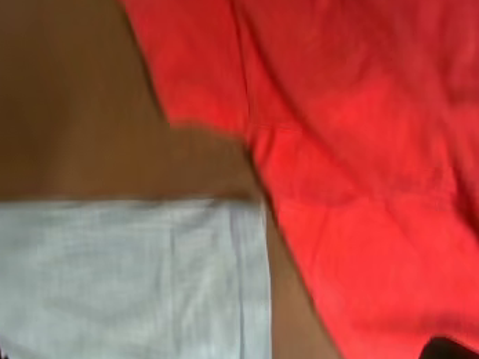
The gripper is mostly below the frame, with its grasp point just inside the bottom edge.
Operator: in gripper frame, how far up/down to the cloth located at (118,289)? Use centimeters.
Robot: Shift 12.5 centimeters down.
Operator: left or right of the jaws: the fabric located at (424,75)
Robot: Right, that's it.
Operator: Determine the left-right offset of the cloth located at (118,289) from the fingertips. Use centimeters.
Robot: It's 6.7 centimeters to the left.
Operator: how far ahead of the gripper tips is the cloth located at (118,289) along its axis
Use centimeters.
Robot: Around 19.1 centimeters forward.
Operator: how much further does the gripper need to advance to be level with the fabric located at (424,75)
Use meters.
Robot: The fabric located at (424,75) is 0.233 meters ahead.
